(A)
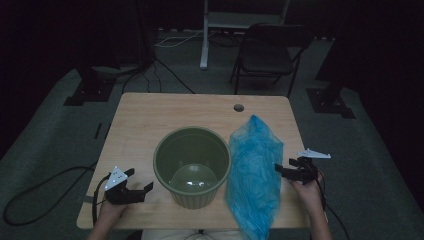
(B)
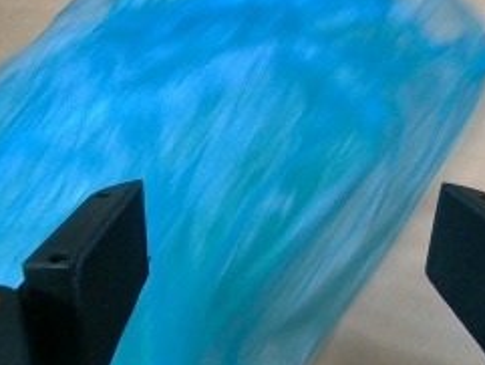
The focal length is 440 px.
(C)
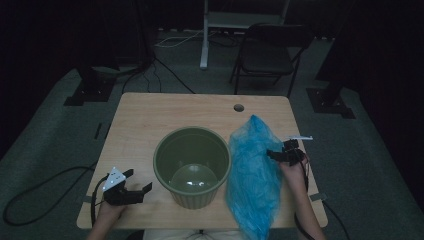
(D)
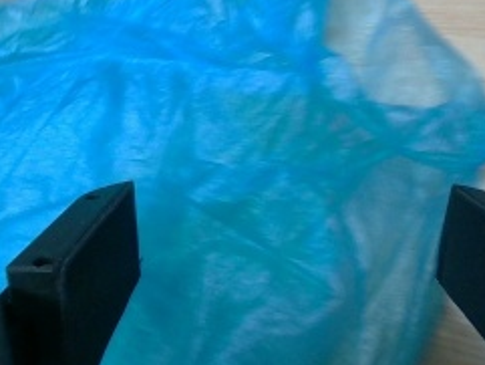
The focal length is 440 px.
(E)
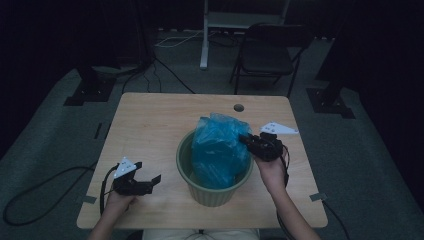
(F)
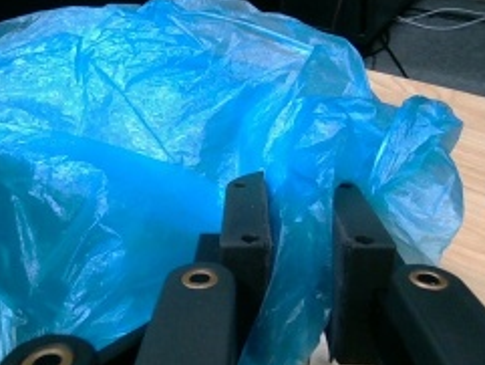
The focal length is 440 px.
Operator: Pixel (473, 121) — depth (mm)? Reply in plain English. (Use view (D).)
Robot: Somewhere near 124 millimeters.
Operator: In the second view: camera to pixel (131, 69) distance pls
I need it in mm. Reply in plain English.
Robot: 221 millimeters from the camera.
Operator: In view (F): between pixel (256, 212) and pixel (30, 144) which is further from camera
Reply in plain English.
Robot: My answer is pixel (30, 144).
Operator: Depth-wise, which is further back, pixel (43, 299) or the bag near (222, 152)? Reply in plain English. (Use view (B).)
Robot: The bag near (222, 152), it's more distant.
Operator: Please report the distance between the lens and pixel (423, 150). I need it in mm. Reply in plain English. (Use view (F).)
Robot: I'd say 113 millimeters.
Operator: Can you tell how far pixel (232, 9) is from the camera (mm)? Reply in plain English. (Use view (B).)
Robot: Pixel (232, 9) sits about 229 millimeters away.
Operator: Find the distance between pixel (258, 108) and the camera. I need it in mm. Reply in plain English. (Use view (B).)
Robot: Somewhere near 191 millimeters.
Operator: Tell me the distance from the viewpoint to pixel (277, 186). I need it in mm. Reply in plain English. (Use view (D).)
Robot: Estimated at 118 millimeters.
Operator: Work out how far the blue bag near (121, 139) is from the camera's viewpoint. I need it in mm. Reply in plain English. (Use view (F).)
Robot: About 119 millimeters.
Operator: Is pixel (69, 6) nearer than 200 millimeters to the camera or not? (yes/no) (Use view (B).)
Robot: No.
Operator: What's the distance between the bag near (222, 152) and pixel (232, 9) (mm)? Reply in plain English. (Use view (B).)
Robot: About 90 millimeters apart.
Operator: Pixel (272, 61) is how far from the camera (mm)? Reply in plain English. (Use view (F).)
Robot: Pixel (272, 61) sits about 150 millimeters away.
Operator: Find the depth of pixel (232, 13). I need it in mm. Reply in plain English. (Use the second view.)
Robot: 227 millimeters, roughly.
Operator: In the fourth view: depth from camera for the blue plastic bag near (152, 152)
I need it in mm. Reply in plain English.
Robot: Around 138 millimeters.
